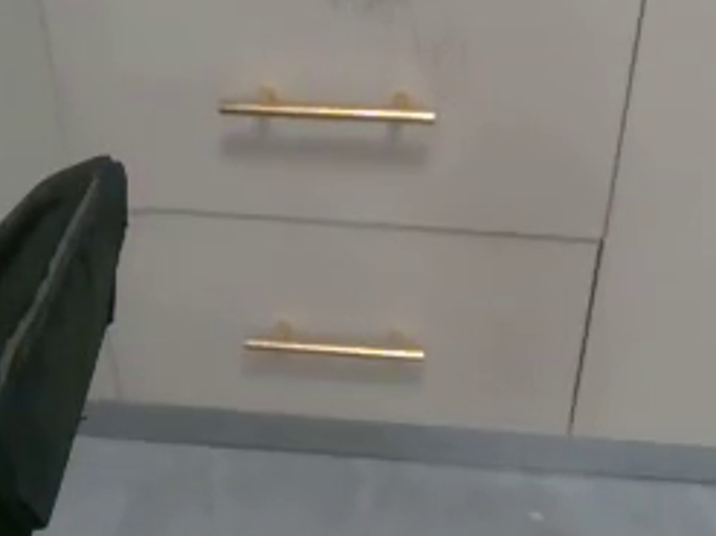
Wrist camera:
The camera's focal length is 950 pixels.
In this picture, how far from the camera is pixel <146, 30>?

about 64.9 centimetres

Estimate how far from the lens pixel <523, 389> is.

about 84.5 centimetres

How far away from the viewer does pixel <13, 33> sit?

about 66.4 centimetres

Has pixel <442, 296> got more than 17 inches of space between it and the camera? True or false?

true

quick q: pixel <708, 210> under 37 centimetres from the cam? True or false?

false

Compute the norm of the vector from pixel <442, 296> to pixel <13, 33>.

about 37.8 centimetres

